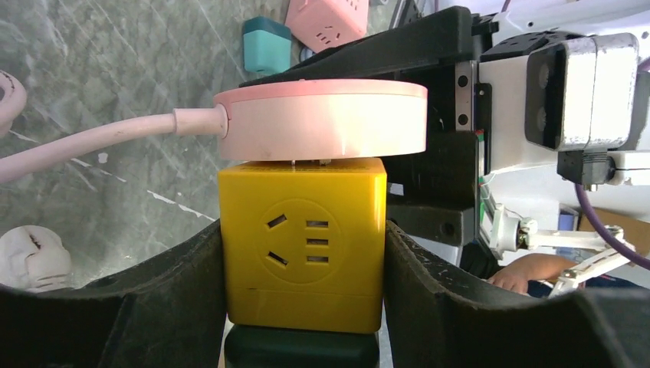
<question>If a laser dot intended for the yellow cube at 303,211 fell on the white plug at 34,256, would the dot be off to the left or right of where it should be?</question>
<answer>left</answer>
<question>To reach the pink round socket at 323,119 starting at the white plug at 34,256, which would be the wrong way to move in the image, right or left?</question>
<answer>left</answer>
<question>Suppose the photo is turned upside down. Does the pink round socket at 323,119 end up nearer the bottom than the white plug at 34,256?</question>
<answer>yes</answer>
